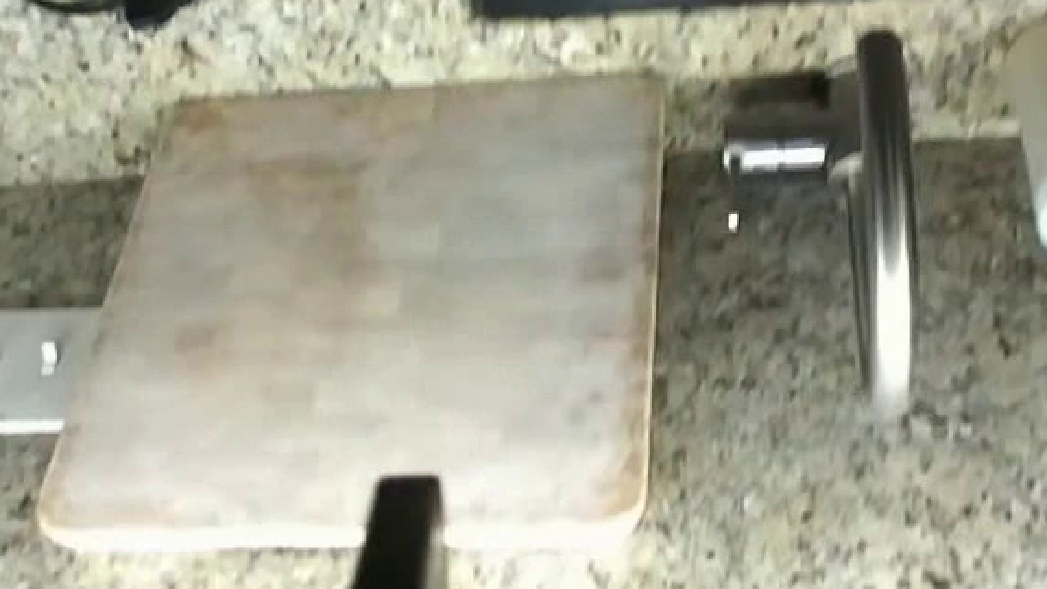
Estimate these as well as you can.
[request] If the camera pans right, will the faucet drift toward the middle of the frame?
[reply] Yes
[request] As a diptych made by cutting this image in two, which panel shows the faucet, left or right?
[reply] Right
